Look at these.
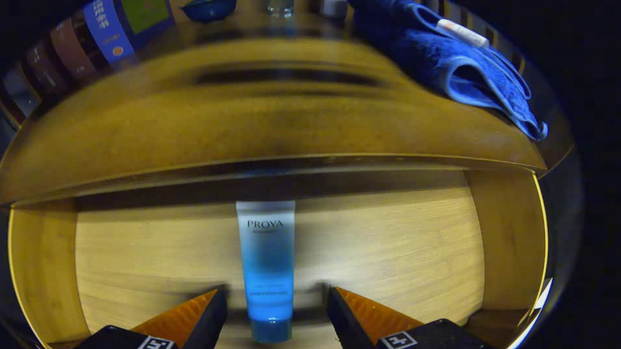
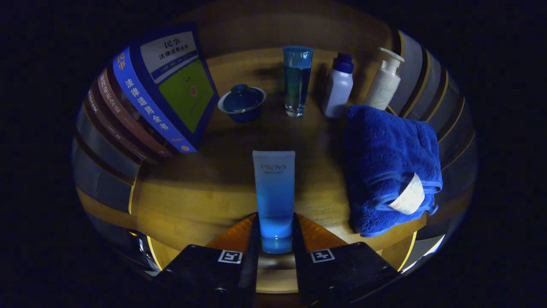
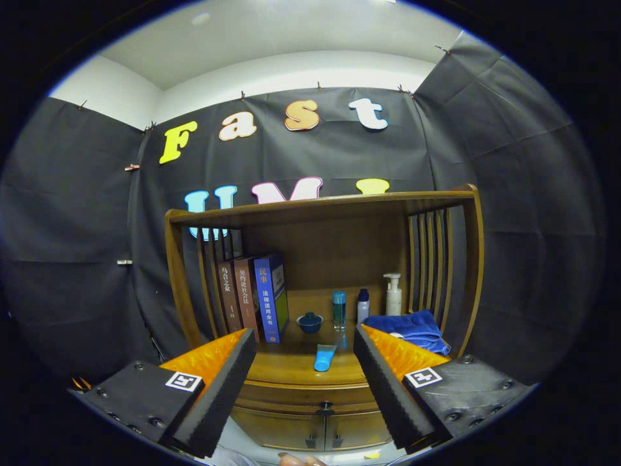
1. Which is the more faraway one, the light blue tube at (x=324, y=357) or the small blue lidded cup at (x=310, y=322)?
The small blue lidded cup.
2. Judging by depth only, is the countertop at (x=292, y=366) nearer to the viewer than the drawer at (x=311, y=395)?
No.
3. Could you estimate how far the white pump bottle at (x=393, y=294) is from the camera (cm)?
53.8 cm.
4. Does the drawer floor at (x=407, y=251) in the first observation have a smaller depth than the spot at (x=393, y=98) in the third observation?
Yes.
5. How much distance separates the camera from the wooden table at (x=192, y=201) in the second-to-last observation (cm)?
17.1 cm.
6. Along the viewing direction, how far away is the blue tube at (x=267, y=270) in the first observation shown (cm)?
11.8 cm.
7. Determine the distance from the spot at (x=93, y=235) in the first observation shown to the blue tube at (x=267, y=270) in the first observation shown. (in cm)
20.7 cm.
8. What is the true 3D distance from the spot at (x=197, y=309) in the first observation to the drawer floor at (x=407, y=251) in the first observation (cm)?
17.6 cm.
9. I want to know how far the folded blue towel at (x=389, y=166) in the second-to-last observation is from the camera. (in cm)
9.3 cm.
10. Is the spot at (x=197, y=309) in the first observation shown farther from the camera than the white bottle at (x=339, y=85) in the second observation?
No.
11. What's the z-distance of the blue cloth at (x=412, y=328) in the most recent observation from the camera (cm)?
39.3 cm.
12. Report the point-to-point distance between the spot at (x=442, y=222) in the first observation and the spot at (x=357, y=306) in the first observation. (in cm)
14.1 cm.
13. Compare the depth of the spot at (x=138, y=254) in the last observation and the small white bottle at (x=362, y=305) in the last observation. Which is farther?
The spot at (x=138, y=254) in the last observation.
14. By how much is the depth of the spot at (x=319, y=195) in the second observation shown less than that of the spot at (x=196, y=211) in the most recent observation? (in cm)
80.0 cm.
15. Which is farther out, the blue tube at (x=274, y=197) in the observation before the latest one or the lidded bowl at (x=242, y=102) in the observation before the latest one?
The lidded bowl.
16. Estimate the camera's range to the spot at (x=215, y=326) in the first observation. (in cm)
9.2 cm.
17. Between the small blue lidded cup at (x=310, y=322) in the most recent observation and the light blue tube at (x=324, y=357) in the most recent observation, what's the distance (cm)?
15.8 cm.
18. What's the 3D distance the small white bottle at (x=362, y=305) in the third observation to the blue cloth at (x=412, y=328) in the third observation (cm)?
16.7 cm.
